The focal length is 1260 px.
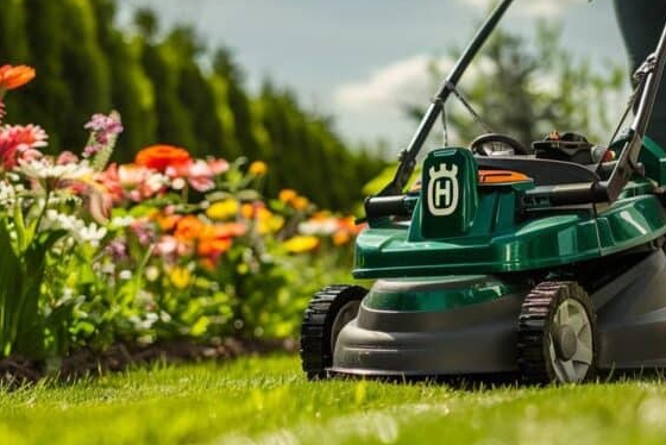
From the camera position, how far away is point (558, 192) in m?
3.02

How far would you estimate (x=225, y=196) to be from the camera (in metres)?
6.15

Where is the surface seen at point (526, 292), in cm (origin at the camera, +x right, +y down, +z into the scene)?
(47, 17, 301)

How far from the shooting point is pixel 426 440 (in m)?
1.73

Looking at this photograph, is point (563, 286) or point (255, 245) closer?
point (563, 286)

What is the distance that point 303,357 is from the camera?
10.9 feet

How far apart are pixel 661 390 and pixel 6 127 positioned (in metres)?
2.60

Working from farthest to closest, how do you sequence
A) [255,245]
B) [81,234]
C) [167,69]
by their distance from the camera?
[167,69] → [255,245] → [81,234]

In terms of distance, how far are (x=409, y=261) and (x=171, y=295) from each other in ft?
8.84

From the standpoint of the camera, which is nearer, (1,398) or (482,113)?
(1,398)

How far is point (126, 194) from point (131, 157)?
18.2ft

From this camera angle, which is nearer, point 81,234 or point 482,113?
point 81,234

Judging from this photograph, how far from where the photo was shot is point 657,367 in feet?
10.3

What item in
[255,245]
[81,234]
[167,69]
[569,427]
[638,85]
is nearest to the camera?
[569,427]

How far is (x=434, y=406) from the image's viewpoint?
242 centimetres

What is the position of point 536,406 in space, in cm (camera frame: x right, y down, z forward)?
(36, 32, 218)

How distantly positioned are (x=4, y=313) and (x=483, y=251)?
1908mm

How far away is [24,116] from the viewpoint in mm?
9435

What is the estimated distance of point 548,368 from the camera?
2.79 metres

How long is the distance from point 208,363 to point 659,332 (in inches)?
86.4

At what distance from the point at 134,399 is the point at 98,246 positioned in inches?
84.0

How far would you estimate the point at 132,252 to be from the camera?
17.7 feet

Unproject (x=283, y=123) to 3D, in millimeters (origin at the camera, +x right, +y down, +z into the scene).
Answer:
(-649, -1312, 16691)
